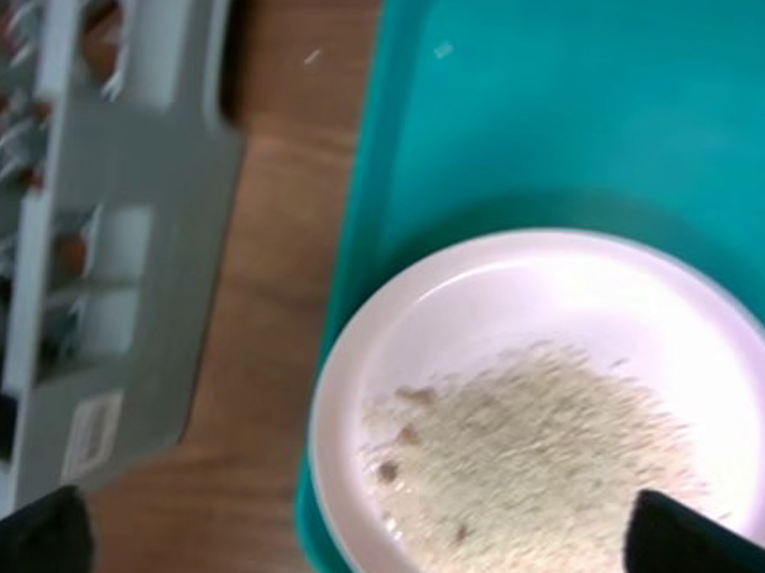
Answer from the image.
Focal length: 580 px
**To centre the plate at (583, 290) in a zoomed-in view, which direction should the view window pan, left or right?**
right

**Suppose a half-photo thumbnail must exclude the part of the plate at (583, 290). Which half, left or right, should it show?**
left

